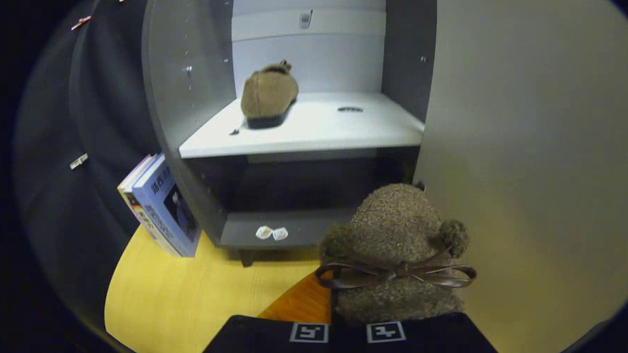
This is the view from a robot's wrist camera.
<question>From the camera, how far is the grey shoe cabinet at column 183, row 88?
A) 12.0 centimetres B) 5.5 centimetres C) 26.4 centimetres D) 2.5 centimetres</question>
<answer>C)</answer>
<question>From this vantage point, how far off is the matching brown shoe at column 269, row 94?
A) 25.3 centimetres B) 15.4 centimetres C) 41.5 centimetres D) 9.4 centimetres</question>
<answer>A)</answer>
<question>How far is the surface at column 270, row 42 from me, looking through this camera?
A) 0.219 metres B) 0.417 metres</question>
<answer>B)</answer>
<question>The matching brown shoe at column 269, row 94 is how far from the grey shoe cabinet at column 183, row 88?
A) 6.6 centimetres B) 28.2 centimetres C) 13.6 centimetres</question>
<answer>C)</answer>
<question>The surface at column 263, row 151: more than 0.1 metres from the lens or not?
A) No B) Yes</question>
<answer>B)</answer>
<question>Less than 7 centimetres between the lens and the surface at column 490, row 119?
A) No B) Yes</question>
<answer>A)</answer>
